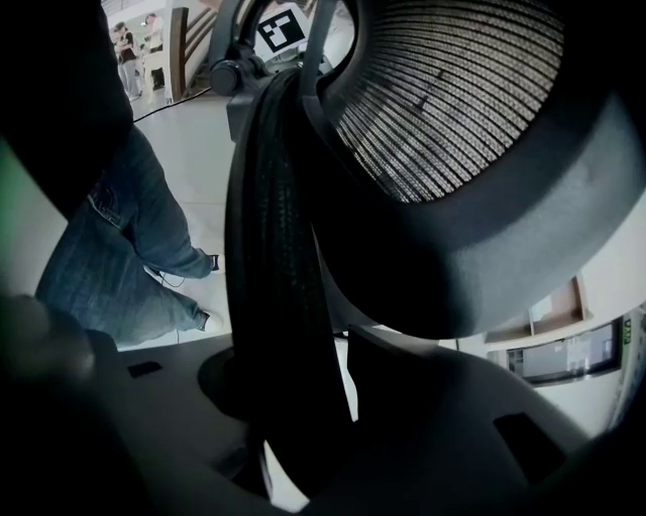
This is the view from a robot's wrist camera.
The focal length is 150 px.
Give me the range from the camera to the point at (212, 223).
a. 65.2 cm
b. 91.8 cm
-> b
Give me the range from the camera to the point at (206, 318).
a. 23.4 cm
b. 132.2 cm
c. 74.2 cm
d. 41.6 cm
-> c
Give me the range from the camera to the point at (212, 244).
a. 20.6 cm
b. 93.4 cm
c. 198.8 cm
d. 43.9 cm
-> b
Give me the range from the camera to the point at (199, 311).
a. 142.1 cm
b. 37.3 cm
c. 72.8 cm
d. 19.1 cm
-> c
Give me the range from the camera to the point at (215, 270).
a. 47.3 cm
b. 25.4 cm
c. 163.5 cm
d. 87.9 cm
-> d
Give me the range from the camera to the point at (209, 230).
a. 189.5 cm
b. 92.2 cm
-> b
